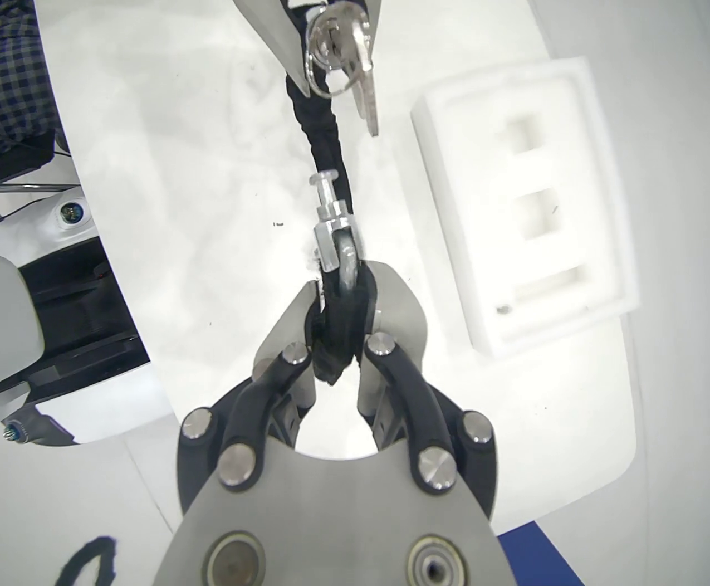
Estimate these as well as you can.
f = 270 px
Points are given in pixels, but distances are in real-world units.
need distance pixel (222, 550) to pixel (103, 510) 161.7 centimetres
How far into the scene is pixel (222, 550), counting from the camera? 4.6 centimetres
Pixel (94, 191) is how far from the camera? 28.7 centimetres
So how far away from us is pixel (219, 383) in this picture? 32.9 centimetres
